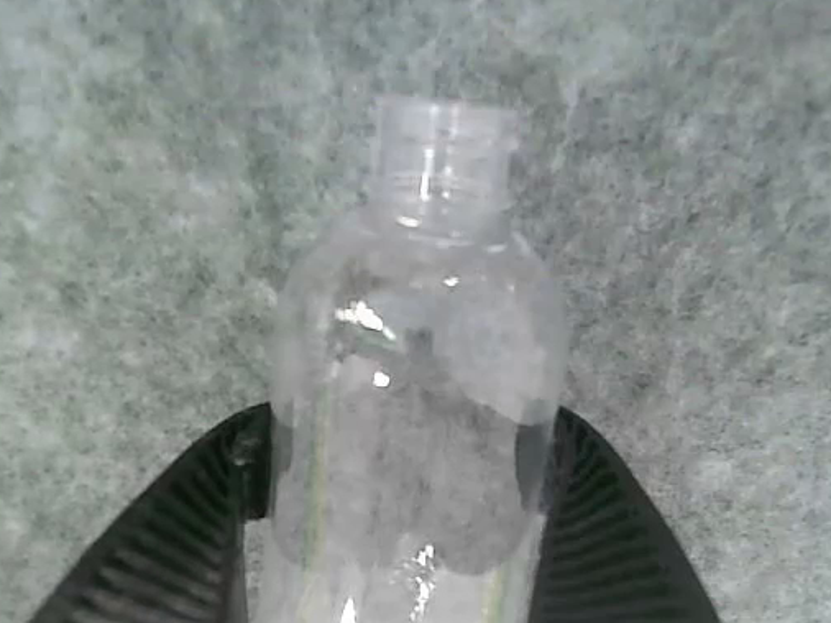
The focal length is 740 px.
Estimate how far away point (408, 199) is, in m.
0.112
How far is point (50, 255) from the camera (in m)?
0.116
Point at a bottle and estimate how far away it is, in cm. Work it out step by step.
Location: (422, 336)
Opposite edges: (271, 394), (553, 417)
Size in the image = √((553 - 271)² + (417 - 394)²) = 283 px
Real size ≈ 4.7 cm
Distance from the camera = focal length · real size / size in the image = 740 · 4.7 / 283 = 12.3 cm
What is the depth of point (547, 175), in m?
0.119
